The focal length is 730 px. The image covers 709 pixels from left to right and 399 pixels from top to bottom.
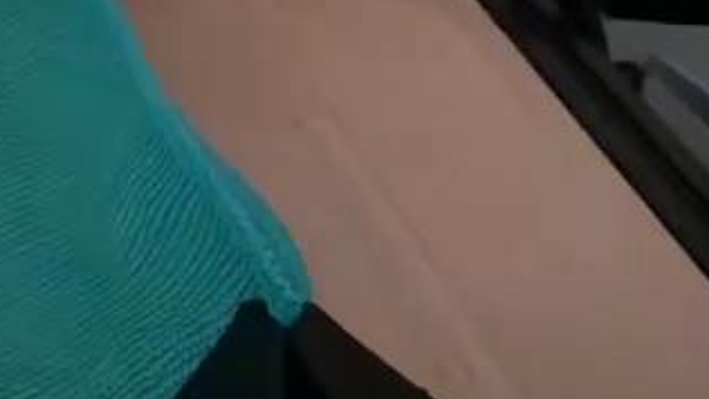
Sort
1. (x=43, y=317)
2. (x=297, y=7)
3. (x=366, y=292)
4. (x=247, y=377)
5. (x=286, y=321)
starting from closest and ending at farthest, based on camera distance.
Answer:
(x=247, y=377), (x=286, y=321), (x=43, y=317), (x=366, y=292), (x=297, y=7)

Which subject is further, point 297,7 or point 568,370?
point 297,7

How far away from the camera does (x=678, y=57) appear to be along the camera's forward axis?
0.692 ft

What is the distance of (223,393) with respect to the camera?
0.238 feet

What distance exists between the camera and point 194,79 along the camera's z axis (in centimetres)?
17.2

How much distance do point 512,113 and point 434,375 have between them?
0.239ft

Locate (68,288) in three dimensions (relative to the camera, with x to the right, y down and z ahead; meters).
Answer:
(-0.056, 0.017, 0.135)

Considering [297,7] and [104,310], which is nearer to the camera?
[104,310]

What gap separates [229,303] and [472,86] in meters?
0.091

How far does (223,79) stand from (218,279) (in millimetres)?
58

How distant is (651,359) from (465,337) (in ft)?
0.132

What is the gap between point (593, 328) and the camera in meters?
0.165

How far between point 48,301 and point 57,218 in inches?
0.71

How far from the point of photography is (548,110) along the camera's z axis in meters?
0.193

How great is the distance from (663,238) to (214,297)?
10.7 cm

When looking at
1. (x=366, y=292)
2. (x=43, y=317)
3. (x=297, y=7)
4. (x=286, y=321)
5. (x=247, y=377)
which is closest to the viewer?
(x=247, y=377)

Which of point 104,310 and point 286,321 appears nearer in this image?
point 286,321

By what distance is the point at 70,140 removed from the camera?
0.491 feet

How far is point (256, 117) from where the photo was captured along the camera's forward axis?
171 mm

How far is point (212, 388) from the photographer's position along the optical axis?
0.073 metres

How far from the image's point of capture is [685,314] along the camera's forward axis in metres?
0.172

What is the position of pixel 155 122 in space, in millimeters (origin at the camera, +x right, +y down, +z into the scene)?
(-43, -17, 152)

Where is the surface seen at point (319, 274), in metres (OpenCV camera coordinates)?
(-0.008, 0.016, 0.155)
